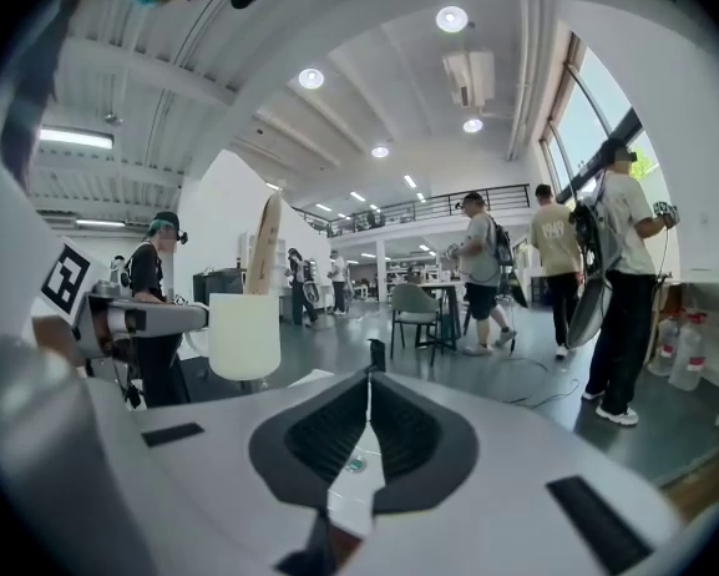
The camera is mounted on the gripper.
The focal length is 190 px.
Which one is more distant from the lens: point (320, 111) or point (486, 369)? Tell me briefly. Looks like point (320, 111).
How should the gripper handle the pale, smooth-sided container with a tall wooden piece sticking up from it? Grip it gently by its sides and keep it upright so that it doesn't tip over.
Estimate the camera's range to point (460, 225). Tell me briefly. Roughly 532 cm.
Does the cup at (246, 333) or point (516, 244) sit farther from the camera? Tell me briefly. Point (516, 244), I'd say.
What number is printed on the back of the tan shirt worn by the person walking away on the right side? 1949
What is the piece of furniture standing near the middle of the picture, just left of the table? It is a chair with a curved back and thin legs.
